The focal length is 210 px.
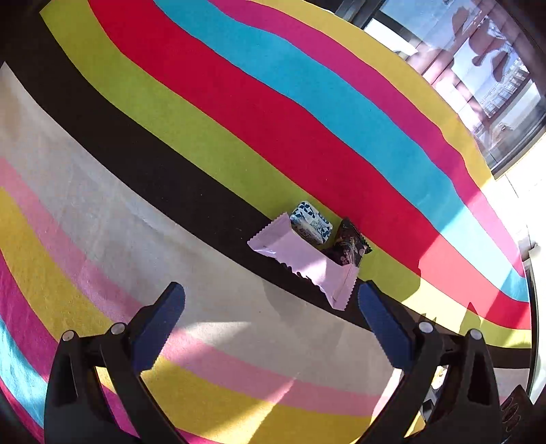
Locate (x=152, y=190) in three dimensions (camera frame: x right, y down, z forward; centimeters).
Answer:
(-8.8, -2.5, 13.6)

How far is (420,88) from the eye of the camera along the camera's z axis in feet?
0.541

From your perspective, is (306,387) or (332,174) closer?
(306,387)

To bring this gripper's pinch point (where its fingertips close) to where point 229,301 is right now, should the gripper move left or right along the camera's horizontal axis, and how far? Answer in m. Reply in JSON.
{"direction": "left", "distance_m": 0.028}

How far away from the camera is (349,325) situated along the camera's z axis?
157mm

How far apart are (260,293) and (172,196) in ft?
0.310

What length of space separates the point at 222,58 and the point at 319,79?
101mm

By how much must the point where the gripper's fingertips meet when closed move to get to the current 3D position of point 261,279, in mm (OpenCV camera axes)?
(-8, 4, 18)

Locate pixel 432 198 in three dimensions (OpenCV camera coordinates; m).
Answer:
(0.198, -0.032, 0.204)

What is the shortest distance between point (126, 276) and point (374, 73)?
0.296 metres

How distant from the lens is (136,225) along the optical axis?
12.6cm

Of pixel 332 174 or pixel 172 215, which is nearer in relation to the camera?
pixel 172 215

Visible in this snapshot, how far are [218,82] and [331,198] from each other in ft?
0.503

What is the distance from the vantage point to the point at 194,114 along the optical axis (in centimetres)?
15.0

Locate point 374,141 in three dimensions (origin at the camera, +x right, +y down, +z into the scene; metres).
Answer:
(0.106, -0.086, 0.189)

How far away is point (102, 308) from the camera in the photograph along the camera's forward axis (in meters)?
0.093

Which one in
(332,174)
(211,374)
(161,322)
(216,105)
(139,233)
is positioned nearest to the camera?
(161,322)

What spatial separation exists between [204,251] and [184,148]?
0.082 metres

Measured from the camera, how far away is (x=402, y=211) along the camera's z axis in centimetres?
20.7

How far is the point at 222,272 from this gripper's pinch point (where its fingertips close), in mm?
35

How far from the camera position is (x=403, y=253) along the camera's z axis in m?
0.208

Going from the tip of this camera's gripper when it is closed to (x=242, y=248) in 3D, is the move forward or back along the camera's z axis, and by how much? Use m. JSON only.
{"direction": "forward", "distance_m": 0.022}

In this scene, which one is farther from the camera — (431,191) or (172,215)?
(431,191)

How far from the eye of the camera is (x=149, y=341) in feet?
0.219

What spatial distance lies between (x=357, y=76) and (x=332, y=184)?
0.127m

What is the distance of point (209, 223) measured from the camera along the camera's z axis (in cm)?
14.8

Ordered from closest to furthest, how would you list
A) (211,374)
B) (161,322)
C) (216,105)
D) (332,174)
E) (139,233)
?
(161,322), (211,374), (139,233), (216,105), (332,174)
